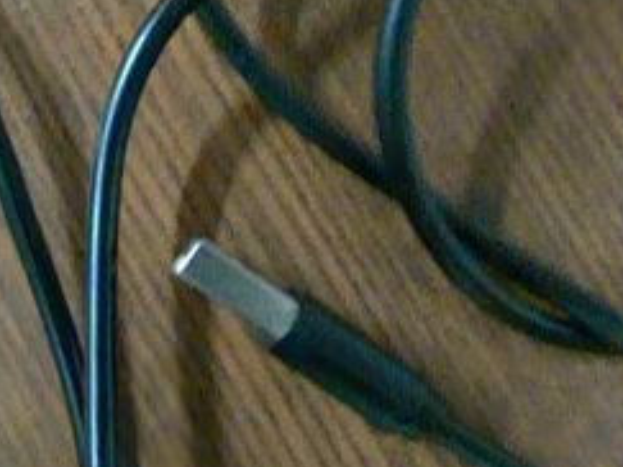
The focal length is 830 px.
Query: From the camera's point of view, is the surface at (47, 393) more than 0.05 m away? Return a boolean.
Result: True
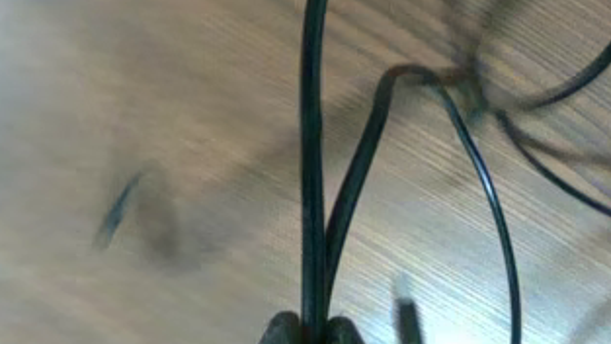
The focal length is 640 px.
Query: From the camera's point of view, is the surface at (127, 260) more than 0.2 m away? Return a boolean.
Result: True
